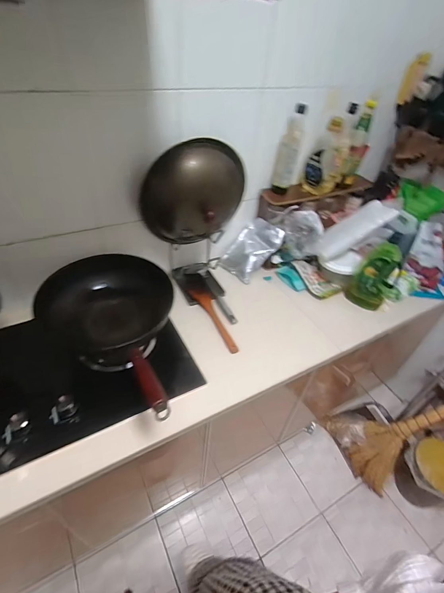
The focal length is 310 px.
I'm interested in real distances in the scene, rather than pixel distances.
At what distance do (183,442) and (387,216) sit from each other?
125.9 cm

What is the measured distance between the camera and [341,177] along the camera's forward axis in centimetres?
113.6

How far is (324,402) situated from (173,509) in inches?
33.81

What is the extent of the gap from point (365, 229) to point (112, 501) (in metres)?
1.44

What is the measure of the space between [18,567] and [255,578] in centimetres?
107.5

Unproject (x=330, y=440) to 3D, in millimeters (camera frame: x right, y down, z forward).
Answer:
(529, 703, 1514)

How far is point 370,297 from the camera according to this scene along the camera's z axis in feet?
3.40

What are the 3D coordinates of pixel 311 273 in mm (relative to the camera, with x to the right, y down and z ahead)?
(338, -88, 1176)

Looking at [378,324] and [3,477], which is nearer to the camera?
[3,477]

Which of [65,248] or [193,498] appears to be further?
[193,498]

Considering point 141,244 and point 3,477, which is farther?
point 141,244

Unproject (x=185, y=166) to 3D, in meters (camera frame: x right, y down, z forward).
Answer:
(-0.095, -0.341, 0.815)

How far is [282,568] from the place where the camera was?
117.6cm

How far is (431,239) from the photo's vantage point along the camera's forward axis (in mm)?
1144

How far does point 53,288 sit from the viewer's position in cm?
77.6

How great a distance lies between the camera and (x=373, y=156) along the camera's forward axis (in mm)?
1346

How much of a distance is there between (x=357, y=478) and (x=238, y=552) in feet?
2.02

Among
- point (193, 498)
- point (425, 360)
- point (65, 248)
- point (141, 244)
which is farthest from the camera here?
point (425, 360)

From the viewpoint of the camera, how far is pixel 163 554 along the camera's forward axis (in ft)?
3.84

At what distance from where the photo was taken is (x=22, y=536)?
1.17 meters

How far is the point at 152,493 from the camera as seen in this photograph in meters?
1.31

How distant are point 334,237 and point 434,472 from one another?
3.547 ft

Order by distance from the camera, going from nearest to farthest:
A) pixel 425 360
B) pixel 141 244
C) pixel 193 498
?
pixel 141 244
pixel 193 498
pixel 425 360
